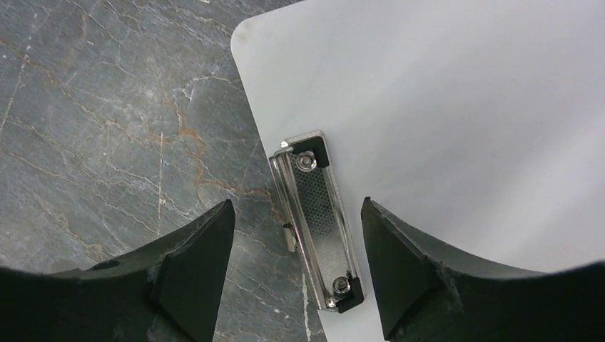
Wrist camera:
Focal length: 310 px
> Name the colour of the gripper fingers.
Black
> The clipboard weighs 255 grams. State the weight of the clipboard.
255 grams
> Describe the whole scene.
A white board with a rounded corner and a shiny metal clip lies on a dark grey, marble-patterned surface. Two black gripper fingers reach in from the bottom of the view, on either side of the clip.
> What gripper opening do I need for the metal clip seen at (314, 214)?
It measures about 3.3 cm.
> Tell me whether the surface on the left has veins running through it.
Yes, the surface has thin veins running through it.
